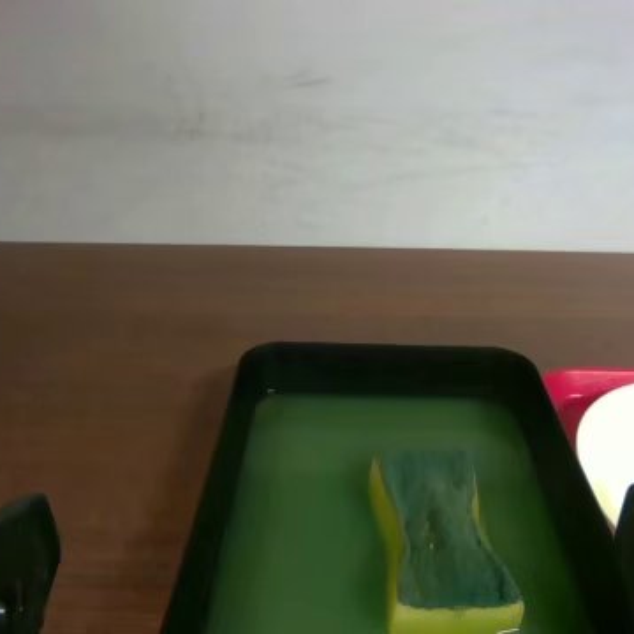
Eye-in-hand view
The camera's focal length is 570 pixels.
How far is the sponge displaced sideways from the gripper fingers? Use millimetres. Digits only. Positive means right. 47
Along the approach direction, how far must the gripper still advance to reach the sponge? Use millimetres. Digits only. 96
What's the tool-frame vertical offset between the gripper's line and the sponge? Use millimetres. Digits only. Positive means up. -136
